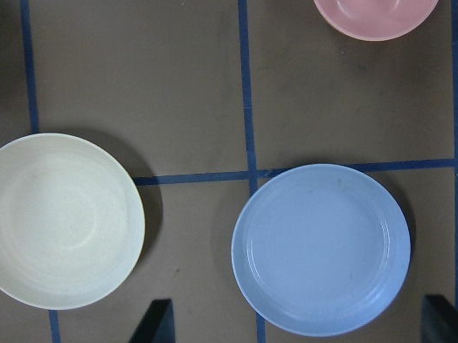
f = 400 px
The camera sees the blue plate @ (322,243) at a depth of 18.8in.
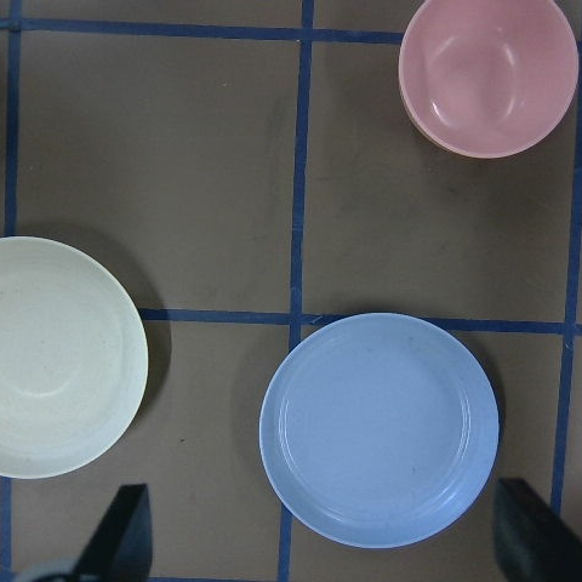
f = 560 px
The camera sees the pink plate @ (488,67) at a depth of 18.6in.
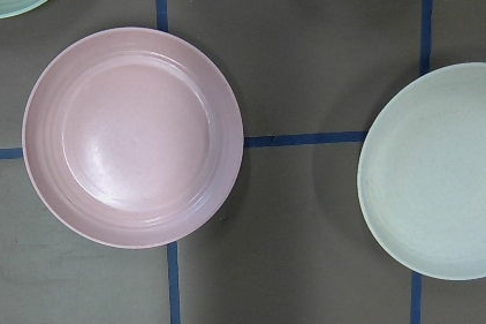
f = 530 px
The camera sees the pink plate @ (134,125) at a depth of 19.9in.
